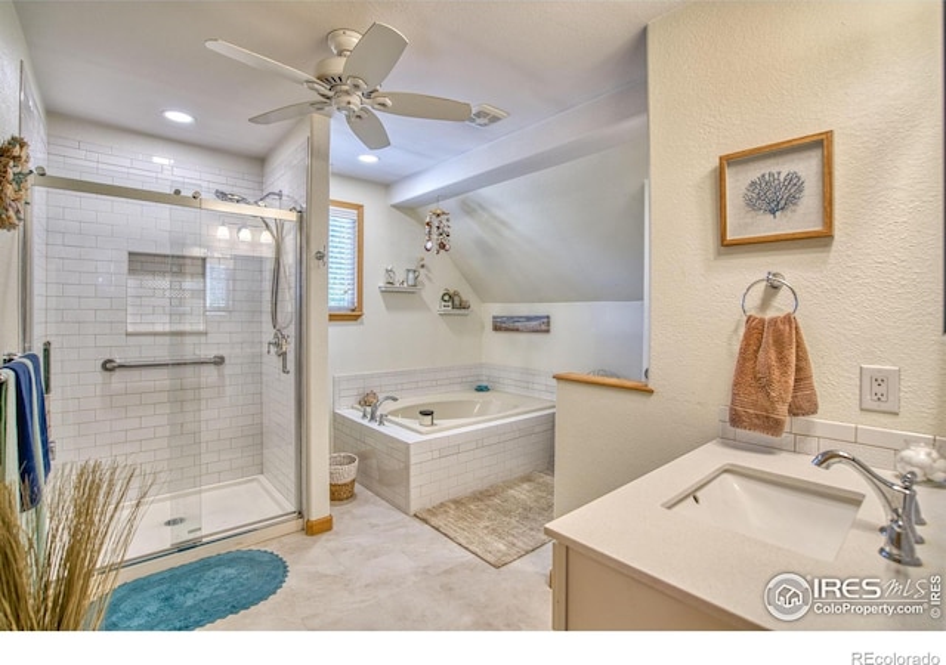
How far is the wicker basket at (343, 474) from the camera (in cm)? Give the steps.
Endpoints: (343, 452), (343, 501)
Real size ≈ 34.4 cm
Apparent size = 501 − 452 = 49 px
Focal length ≈ 450 px
Distance = focal length × real size ÷ apparent size = 450 × 34.4 ÷ 49 = 315.9 cm
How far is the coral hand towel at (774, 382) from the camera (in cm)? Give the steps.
Endpoints: (775, 315), (774, 437)
Real size ≈ 38.8 cm
Apparent size = √((775 − 774)² + (437 − 315)²) = 122 px
Distance = focal length × real size ÷ apparent size = 450 × 38.8 ÷ 122 = 143.1 cm
